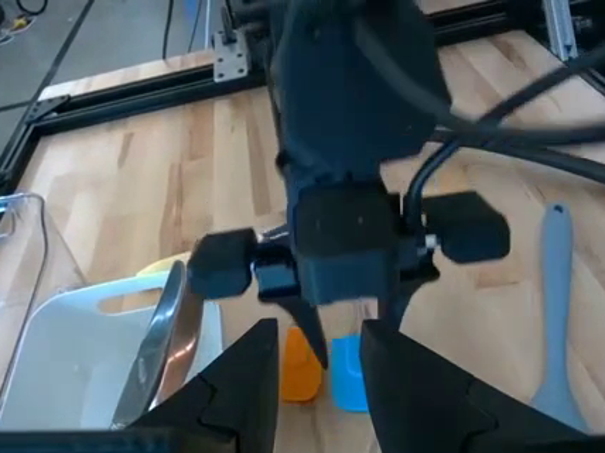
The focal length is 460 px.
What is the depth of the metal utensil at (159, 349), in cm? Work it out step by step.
Real size: about 3.4 cm
Edges: (142, 343), (191, 362)
Size in pixels = sqrt((191 - 142)^2 + (362 - 343)^2) = 53 px
Distance = focal length * real size / size in pixels = 460 * 3.4 / 53 = 29.5 cm
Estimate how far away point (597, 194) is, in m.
0.41
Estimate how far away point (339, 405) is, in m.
0.32
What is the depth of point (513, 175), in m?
0.45
